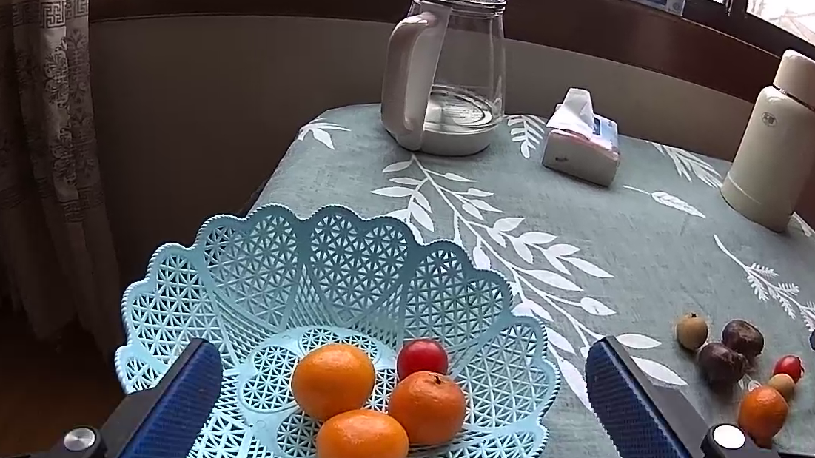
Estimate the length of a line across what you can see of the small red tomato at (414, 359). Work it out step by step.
True size ≈ 2.9 cm
Edges: (396, 362), (447, 354)
Size in the image = sqrt((447 - 396)^2 + (362 - 354)^2) = 52 px
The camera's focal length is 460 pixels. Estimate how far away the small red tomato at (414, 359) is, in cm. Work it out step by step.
Depth = focal length * true size / size in the image = 460 * 2.9 / 52 = 25.7 cm
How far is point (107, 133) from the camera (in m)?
0.847
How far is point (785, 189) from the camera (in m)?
0.467
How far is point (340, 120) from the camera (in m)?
0.579
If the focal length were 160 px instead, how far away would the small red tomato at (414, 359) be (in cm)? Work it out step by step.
Depth = focal length * true size / size in the image = 160 * 2.9 / 52 = 8.9 cm
